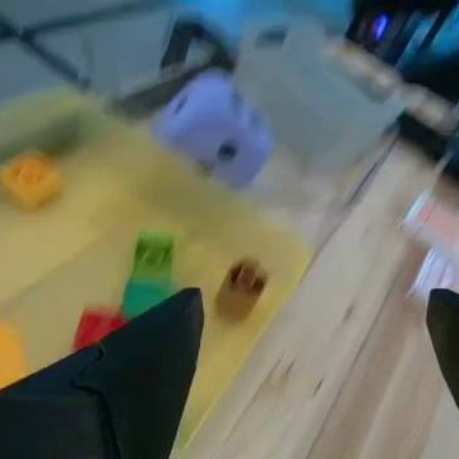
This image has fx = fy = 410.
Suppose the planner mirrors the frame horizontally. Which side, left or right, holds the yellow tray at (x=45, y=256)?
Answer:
right
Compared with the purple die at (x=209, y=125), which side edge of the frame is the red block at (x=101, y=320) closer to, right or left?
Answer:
left
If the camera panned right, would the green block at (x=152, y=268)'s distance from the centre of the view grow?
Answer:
yes
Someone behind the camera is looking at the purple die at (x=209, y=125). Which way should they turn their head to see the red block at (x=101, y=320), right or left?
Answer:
left
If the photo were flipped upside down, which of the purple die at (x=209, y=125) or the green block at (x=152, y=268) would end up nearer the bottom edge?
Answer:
the purple die
